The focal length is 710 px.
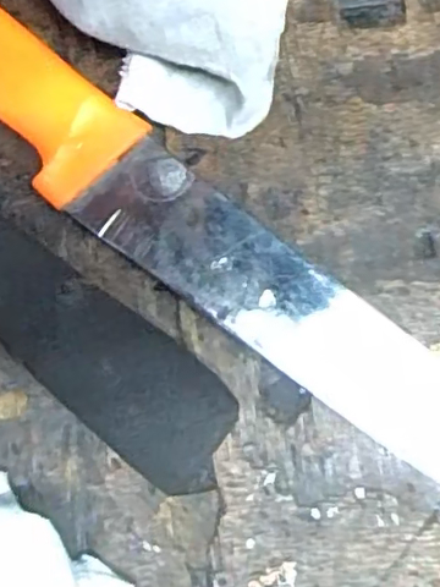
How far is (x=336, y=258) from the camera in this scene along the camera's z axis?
213 mm

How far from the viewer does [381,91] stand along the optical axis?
0.719 feet

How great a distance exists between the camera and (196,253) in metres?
0.206

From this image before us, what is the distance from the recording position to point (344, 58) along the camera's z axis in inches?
8.70

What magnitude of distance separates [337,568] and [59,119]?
147 mm

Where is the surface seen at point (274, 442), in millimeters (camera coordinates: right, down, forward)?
(15, 40, 207)

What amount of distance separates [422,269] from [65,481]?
118 mm

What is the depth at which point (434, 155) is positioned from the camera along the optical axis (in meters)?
0.216

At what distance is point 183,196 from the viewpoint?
0.681ft

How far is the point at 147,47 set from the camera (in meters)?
0.205

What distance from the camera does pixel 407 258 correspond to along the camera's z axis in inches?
8.34

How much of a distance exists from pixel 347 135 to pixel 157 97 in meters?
0.060

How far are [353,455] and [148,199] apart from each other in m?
0.092

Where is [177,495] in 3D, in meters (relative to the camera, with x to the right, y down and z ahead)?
(-0.012, 0.055, 0.206)

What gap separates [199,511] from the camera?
205mm

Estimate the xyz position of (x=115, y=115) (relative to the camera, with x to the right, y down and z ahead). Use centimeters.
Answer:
(-3.1, -5.4, 20.7)

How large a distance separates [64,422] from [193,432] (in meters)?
0.046

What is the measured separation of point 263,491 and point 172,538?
2.7 cm
